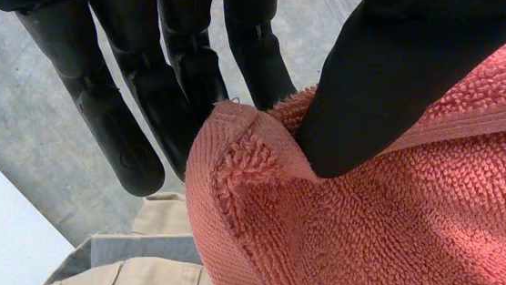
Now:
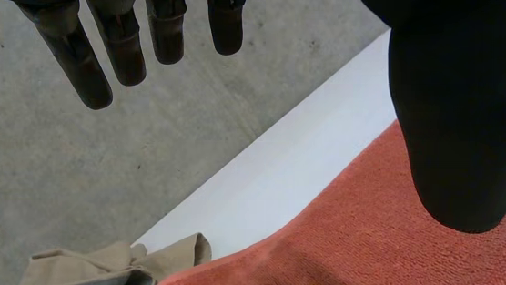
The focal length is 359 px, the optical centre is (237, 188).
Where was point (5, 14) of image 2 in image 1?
out of view
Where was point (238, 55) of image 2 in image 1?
out of view
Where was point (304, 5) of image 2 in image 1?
out of view
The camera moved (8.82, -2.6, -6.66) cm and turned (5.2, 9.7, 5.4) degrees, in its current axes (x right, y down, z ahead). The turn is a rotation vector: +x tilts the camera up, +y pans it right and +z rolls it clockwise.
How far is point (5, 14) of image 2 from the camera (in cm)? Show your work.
Match in image 1: out of view, so can't triangulate
Depth by eye ≈ 54.0 cm
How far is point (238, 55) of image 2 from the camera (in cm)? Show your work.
Match in image 1: out of view, so can't triangulate
Depth by eye ≈ 67.0 cm
